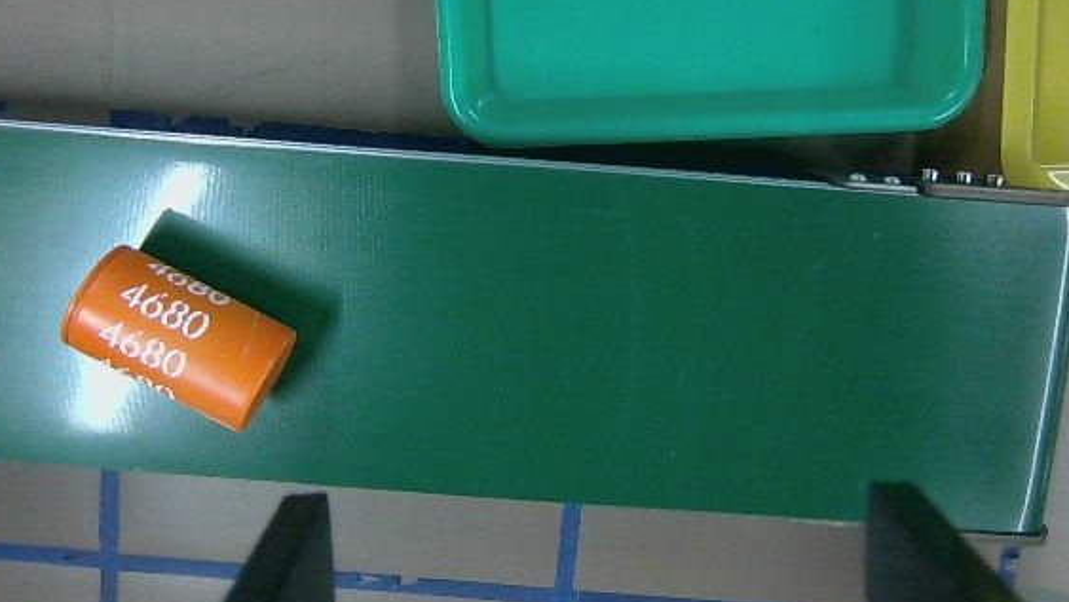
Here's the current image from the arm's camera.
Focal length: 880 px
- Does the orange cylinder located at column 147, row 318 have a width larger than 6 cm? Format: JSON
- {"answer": false}
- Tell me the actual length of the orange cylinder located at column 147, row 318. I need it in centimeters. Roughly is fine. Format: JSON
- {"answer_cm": 9}
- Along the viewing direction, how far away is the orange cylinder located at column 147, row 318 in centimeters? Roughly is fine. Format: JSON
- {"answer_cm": 36}
